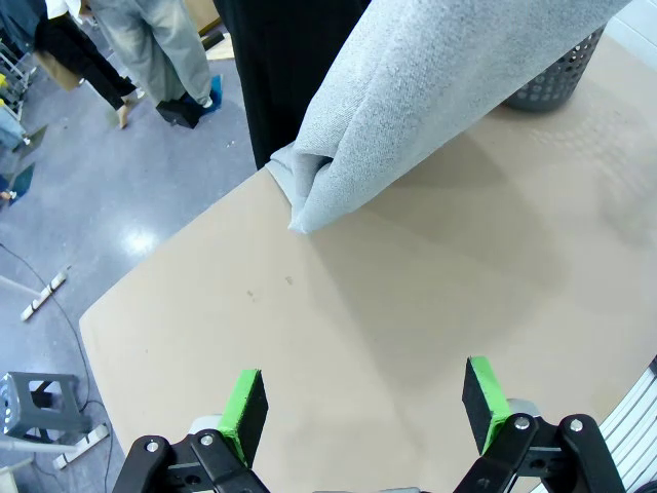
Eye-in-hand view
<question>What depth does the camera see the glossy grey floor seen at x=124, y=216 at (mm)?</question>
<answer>Roughly 1774 mm</answer>
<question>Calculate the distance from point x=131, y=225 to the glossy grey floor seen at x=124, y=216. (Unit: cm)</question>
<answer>Roughly 9.9 cm</answer>
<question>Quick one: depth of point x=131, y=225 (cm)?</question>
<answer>Roughly 173.3 cm</answer>
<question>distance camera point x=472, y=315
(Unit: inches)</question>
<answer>Roughly 16.4 in</answer>
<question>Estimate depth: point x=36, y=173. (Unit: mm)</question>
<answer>Roughly 2242 mm</answer>
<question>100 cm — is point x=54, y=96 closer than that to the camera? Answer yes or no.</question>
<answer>No</answer>
